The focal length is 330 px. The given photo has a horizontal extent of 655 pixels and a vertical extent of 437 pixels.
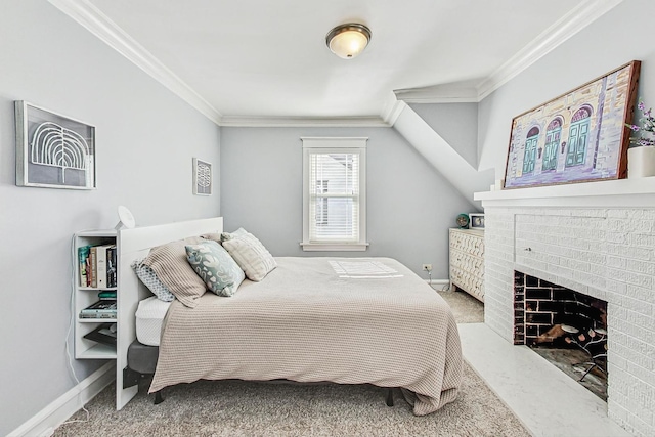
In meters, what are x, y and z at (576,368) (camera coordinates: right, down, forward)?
(1.79, 1.08, 2.37)

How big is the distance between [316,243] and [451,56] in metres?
2.79

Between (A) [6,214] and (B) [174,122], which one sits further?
(B) [174,122]

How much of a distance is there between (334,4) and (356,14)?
18 cm

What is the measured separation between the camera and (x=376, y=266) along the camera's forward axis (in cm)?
292

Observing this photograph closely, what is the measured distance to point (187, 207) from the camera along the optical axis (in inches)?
141

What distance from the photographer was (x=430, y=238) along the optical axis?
4598 mm

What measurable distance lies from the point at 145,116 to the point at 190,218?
1.25 meters

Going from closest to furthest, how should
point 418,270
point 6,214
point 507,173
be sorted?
point 6,214 → point 507,173 → point 418,270

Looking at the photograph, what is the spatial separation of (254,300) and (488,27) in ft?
7.89

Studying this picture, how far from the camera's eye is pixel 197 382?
2.19 m

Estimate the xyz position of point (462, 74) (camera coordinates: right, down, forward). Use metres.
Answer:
(1.28, -1.37, 3.13)

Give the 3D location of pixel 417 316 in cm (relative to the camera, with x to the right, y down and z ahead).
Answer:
(51, 56, 188)

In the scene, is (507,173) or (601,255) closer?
(601,255)

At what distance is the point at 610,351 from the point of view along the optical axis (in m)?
1.81

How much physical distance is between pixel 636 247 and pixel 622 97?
2.76ft

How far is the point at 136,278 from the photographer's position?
81.4 inches

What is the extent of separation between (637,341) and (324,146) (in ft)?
12.1

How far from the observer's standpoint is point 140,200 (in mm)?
2670

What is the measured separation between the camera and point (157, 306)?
199 cm

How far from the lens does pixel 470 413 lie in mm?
1889

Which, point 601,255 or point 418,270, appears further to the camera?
point 418,270

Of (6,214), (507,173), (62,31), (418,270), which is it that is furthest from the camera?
(418,270)
